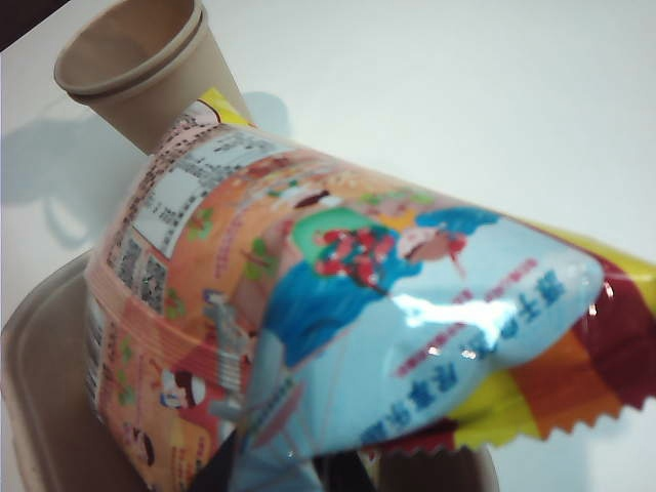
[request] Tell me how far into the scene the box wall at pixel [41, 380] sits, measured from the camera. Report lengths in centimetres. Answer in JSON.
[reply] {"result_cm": 15}
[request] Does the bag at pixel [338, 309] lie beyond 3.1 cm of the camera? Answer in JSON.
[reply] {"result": true}
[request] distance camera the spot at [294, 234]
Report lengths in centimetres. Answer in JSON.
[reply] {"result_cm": 8}
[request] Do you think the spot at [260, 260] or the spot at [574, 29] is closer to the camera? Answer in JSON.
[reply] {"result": "spot at [260, 260]"}
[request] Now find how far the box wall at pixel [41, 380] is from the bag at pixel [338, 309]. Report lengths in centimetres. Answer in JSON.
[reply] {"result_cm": 13}
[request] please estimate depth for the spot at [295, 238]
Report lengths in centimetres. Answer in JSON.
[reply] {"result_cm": 8}
